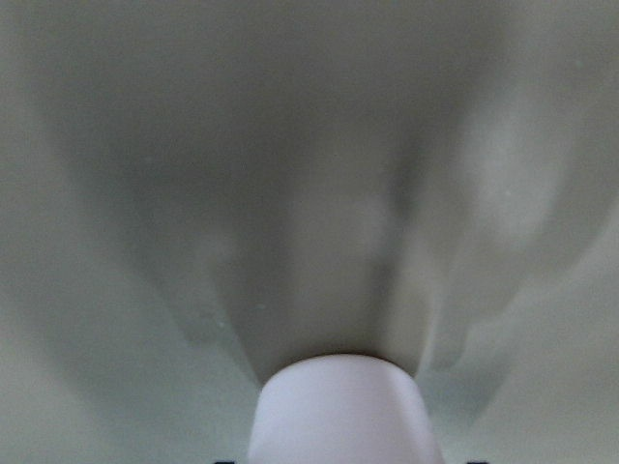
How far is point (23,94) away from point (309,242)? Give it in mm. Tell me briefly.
Straight line: 66 millimeters.
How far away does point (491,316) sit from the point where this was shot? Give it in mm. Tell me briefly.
135 millimeters from the camera.
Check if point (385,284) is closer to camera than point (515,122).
no
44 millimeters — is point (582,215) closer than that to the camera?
no
